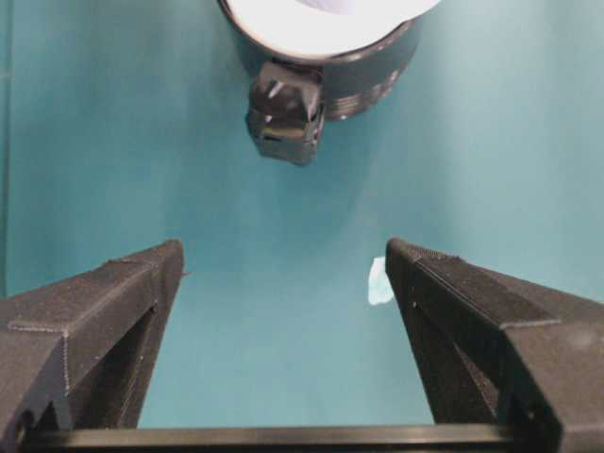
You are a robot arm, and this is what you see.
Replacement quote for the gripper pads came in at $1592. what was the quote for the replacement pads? $1592
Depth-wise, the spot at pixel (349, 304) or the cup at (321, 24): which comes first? the cup at (321, 24)
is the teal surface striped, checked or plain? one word Plain
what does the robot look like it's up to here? probably reaching for the dark cup
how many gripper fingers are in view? two fingers
